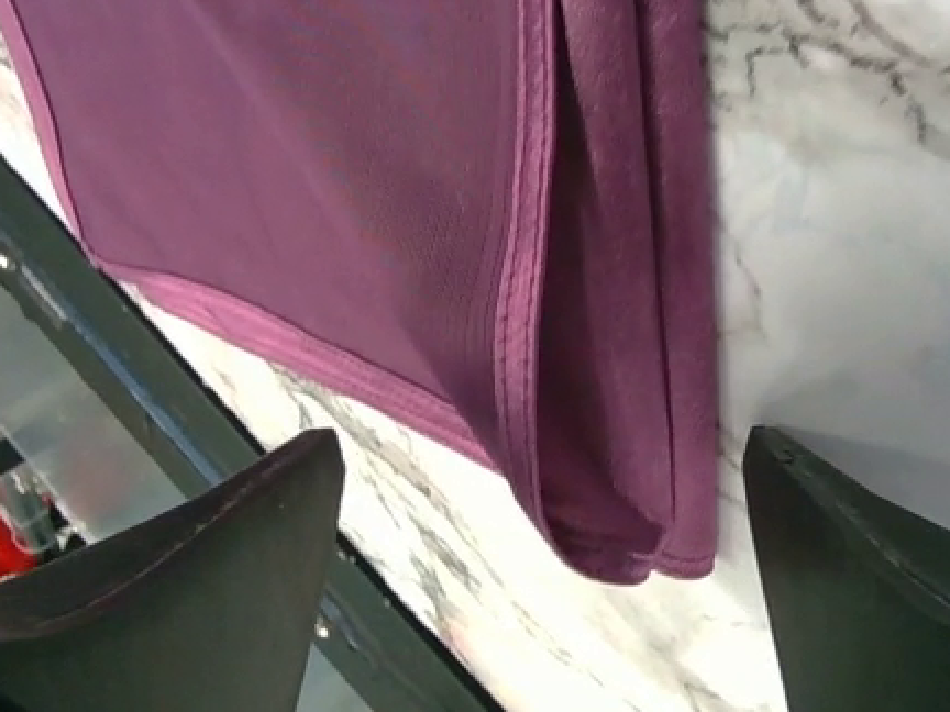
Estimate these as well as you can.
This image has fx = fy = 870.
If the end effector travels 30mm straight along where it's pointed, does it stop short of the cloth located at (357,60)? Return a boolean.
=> true
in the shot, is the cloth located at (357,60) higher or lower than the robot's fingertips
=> higher
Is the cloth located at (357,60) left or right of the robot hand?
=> left
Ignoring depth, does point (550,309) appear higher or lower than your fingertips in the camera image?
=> higher
